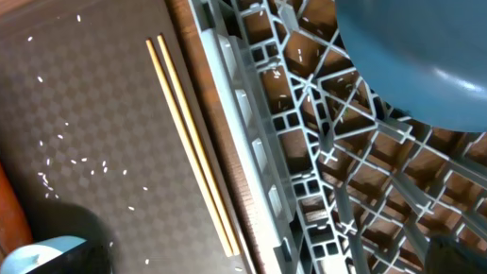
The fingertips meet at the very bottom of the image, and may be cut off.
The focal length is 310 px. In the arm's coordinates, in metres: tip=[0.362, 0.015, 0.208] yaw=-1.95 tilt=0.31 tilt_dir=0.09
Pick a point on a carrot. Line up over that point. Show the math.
Carrot: pixel (13, 231)
Spot straight below the gripper: (301, 152)
Offset right in the image ≈ -0.326 m
Offset up in the image ≈ -0.101 m
Image right, in the arm's axes = (cos(yaw), sin(yaw)) = (cos(-1.95), sin(-1.95)) = (-0.370, -0.929)
Image up, in the arm's axes = (-sin(yaw), cos(yaw)) = (0.929, -0.370)
Move = offset right × image right + offset up × image up = -0.326 × (-0.370, -0.929) + (-0.101) × (0.929, -0.370) = (0.027, 0.340) m
Target = tip + move = (0.362, 0.015) + (0.027, 0.340) = (0.389, 0.355) m
Length of the move = √(0.027² + 0.340²) = 0.341 m
Lined up before the move (within 0.02 m)? 0.341 ≥ 0.02, so no
